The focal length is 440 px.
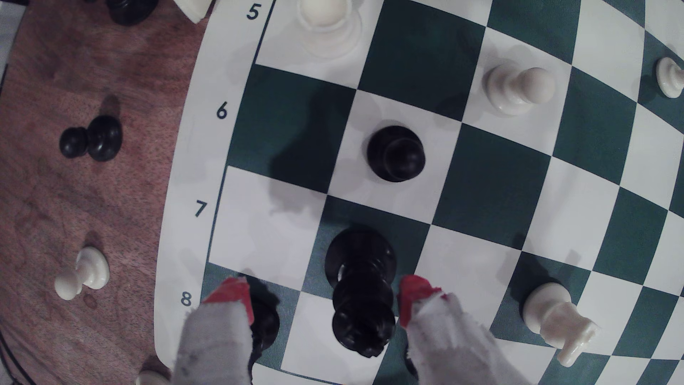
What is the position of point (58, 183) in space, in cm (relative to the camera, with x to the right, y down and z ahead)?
(-13.3, -0.8, 14.9)

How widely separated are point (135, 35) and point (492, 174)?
145mm

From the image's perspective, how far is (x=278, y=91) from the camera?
0.14m

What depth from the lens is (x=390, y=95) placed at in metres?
0.14

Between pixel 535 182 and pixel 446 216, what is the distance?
36mm

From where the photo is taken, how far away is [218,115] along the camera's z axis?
0.14 metres

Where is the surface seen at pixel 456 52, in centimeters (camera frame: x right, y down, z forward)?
(3.3, -5.1, 14.0)

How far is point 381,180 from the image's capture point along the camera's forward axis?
148 mm

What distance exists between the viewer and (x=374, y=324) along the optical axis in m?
0.11

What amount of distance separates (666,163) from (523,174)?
0.08 m

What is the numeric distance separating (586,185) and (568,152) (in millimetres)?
16

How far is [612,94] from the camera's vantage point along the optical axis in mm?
142

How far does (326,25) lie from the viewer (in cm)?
11.0

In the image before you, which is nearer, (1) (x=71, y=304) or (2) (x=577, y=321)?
(2) (x=577, y=321)

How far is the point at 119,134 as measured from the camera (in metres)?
0.14

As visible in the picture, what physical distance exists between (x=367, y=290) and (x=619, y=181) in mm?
113

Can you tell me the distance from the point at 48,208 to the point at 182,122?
0.09 meters

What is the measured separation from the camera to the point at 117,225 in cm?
15.2

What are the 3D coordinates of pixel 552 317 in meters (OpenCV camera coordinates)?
(0.070, 0.042, 0.140)
